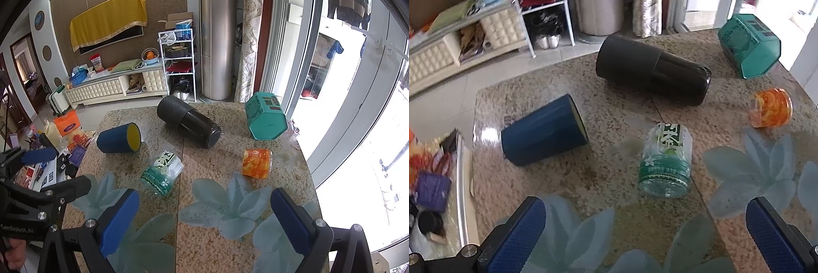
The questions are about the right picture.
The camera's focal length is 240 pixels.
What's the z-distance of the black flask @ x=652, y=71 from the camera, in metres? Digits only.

0.357

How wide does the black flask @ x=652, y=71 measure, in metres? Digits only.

0.071

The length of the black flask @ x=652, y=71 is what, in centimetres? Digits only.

18.0

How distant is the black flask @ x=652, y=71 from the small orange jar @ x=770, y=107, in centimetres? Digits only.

19.4

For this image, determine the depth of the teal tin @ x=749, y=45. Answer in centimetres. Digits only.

38.6

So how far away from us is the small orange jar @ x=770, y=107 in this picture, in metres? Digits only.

0.345

